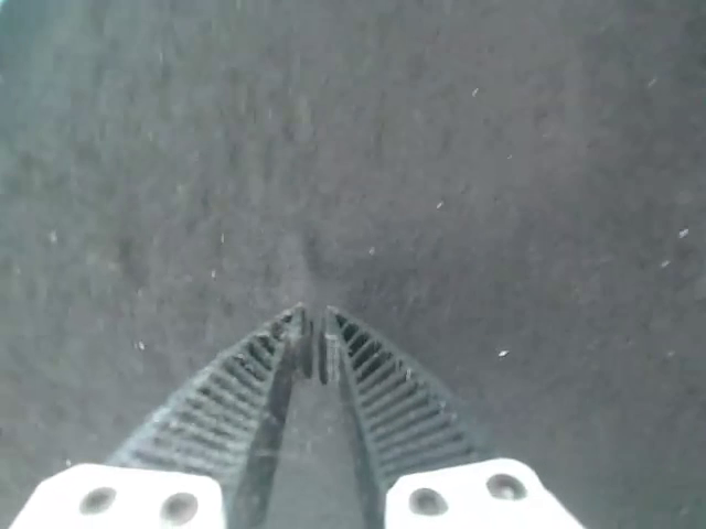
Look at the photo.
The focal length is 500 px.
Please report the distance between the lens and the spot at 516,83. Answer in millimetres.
152 mm
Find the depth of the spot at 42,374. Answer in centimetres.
14.6 cm
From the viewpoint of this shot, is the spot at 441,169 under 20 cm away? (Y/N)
Y
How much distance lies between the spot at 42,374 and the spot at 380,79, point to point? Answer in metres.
0.133 m
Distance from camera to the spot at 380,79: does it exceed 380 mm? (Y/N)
N
